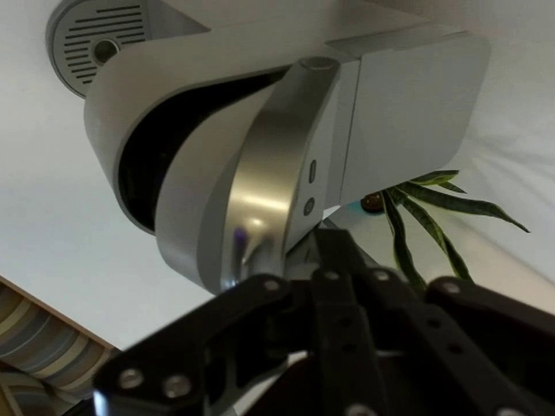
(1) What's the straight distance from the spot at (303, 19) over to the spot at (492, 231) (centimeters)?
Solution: 97.5 centimeters
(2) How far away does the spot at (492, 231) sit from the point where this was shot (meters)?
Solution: 1.112 meters
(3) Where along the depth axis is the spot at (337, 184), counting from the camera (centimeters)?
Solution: 29.3 centimeters
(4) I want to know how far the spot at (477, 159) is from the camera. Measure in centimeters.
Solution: 98.5 centimeters
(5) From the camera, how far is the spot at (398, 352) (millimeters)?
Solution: 101 millimeters
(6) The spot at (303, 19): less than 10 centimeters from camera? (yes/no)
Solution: no
